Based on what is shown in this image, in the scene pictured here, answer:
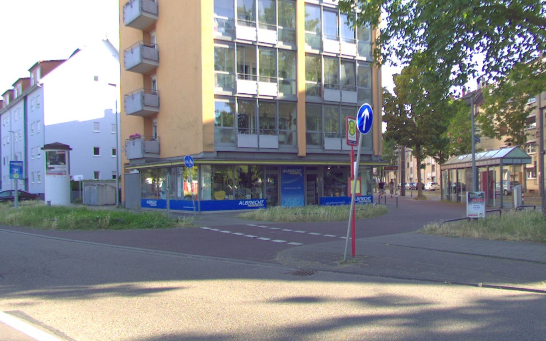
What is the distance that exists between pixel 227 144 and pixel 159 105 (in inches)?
264

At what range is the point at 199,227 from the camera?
15722 mm

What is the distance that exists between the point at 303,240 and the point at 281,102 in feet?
38.1

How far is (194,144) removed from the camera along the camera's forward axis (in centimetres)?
2168

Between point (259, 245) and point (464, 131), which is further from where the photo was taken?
point (464, 131)

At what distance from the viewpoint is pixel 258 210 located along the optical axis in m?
22.1

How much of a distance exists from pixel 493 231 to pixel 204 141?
13.6 metres

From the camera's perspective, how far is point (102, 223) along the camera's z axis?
15.6 metres

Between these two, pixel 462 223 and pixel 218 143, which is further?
pixel 218 143

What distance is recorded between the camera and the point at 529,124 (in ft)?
138

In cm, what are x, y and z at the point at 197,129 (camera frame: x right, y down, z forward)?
(-391, -209, 2141)

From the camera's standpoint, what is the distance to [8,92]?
60.0 m

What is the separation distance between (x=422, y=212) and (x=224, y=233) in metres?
10.8

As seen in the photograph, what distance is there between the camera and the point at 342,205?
2138 centimetres

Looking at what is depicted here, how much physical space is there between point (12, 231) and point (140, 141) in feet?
30.0

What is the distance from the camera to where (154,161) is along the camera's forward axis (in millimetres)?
24853

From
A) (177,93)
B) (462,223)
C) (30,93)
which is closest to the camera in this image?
(462,223)

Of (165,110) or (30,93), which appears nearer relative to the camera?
(165,110)

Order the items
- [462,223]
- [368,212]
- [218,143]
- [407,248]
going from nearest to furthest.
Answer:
[407,248], [462,223], [368,212], [218,143]

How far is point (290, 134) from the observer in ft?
75.5

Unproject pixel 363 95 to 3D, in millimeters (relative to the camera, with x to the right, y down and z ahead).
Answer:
(5544, -4466, 24119)

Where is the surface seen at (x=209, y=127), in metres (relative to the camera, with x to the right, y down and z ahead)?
(-3.09, -2.11, 20.23)

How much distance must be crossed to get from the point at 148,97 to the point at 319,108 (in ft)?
33.6
